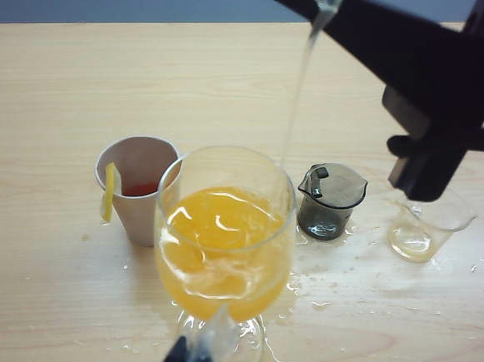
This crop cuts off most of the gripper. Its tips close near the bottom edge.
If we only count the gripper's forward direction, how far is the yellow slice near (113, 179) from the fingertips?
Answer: 20.8 centimetres
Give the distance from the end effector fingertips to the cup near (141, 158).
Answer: 29.1 centimetres
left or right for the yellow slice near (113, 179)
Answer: Left
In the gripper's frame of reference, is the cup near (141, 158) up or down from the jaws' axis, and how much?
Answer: 6.2 centimetres down
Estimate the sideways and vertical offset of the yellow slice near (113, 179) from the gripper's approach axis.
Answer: 8.4 centimetres left; 5.3 centimetres down
